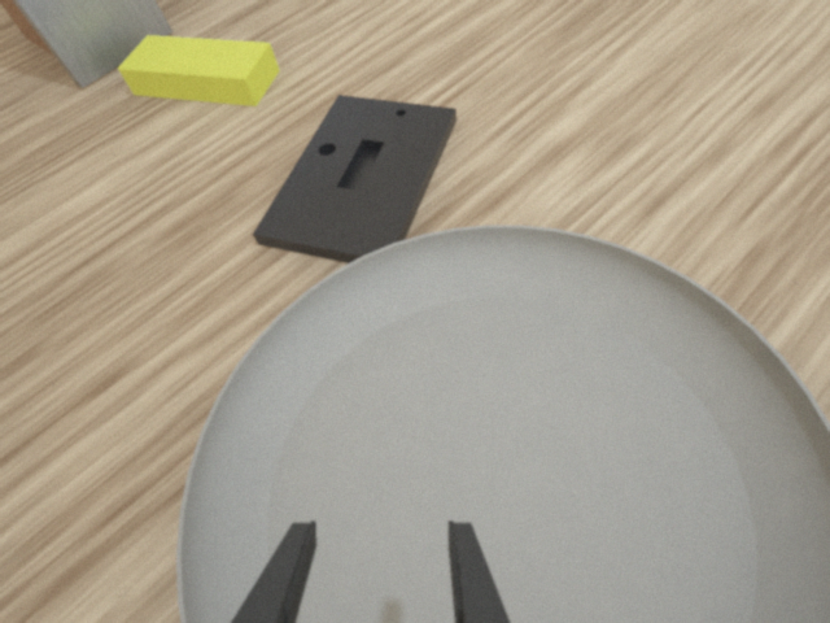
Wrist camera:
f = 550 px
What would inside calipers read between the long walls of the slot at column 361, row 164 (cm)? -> 1.5
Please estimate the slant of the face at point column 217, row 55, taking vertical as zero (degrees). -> 90
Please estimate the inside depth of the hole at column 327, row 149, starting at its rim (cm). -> 0.5
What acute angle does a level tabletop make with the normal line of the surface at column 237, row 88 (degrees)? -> 0
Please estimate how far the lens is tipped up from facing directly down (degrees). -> 34
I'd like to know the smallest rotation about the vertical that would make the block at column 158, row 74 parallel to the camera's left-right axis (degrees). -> 16
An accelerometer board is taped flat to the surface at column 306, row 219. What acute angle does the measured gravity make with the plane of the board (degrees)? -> 90
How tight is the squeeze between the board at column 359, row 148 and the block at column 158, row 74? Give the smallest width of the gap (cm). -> 6.2
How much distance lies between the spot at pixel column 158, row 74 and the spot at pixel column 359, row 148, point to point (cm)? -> 17.1
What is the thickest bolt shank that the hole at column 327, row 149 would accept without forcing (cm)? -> 1.2
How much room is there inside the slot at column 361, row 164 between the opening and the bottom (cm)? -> 0.8
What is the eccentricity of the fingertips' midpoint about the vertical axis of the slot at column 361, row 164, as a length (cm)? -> 23.5
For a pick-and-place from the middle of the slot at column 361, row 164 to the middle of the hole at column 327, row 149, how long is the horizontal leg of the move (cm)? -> 2.8
